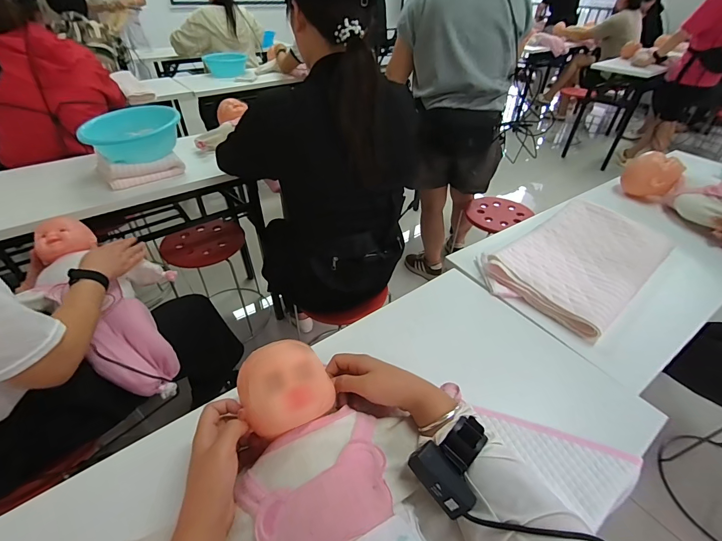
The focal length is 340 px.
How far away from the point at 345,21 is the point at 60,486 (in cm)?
90.1

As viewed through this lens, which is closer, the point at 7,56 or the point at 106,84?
the point at 7,56

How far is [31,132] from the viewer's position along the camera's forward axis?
44.89 inches

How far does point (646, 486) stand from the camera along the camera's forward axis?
1.042m

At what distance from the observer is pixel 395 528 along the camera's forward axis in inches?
12.71

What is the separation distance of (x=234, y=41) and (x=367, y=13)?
6.681 ft

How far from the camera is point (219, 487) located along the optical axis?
0.336m

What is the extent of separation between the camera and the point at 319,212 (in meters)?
0.815

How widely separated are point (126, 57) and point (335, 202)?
90.51 inches

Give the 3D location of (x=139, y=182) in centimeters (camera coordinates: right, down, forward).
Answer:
(-62.9, -25.1, 96.8)

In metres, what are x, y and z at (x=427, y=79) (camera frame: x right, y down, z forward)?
(0.234, -0.668, 1.190)

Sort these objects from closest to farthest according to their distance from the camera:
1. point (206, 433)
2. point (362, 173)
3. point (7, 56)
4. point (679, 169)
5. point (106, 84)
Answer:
point (206, 433), point (362, 173), point (679, 169), point (7, 56), point (106, 84)

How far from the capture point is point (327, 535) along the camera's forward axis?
0.308m

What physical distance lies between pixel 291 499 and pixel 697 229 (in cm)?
108.0

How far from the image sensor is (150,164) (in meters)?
0.967

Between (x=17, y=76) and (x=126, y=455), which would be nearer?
(x=126, y=455)

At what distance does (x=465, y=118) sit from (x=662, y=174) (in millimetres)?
594

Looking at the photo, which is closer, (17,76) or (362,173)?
(362,173)

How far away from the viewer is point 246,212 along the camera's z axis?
4.169 ft

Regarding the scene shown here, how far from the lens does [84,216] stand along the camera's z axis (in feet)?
2.763

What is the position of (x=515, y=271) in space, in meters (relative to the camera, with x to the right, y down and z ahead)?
(0.297, 0.001, 0.656)

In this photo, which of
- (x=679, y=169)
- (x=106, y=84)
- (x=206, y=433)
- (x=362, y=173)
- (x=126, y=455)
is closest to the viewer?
(x=206, y=433)

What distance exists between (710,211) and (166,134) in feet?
4.743
